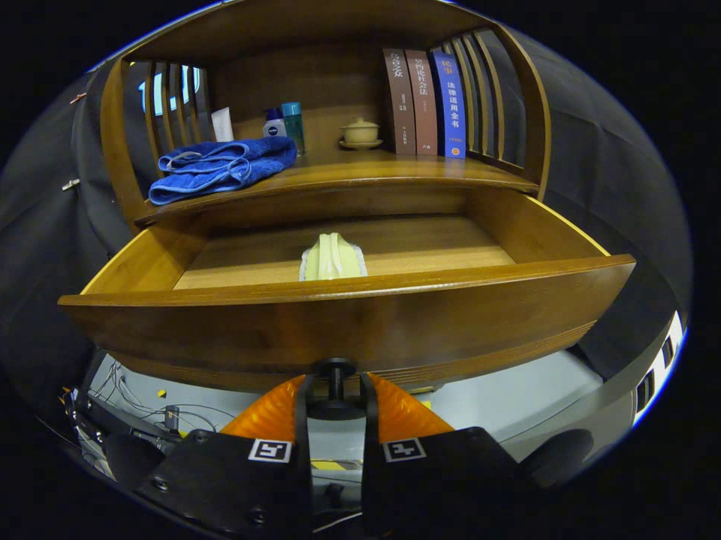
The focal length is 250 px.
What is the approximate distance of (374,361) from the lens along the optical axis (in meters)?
0.139

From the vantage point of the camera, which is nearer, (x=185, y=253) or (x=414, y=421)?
(x=414, y=421)

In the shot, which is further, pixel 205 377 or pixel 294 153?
pixel 294 153

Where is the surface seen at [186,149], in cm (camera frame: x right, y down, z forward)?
(-25.8, -21.8, 26.0)

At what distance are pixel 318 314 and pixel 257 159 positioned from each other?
27.1 cm

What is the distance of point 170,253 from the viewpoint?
270 millimetres

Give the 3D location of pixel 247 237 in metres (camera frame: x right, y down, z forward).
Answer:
(-0.184, -0.063, 0.370)

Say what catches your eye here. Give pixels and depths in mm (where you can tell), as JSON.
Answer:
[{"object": "big wooden cabinet", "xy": [333, 91]}, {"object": "soft blue towel", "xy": [221, 166], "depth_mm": 238}, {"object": "little lidded cup", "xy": [360, 133], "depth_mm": 399}, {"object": "round dark drawer knob", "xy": [335, 369], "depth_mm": 132}, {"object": "white tube", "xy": [222, 125], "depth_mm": 353}, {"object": "floor", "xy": [529, 397]}]

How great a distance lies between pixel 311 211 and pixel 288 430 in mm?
369

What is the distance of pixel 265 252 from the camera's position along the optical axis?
1.080 ft

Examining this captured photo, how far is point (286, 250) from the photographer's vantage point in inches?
12.95

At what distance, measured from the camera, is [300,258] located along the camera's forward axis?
0.314 m

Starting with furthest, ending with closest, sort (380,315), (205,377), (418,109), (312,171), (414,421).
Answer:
1. (418,109)
2. (312,171)
3. (205,377)
4. (380,315)
5. (414,421)

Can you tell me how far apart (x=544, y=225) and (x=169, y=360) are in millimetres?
395

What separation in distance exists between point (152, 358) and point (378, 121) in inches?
23.81

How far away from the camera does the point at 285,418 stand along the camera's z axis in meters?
0.082

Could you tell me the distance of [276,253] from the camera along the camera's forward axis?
1.065 ft

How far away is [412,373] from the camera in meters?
0.144
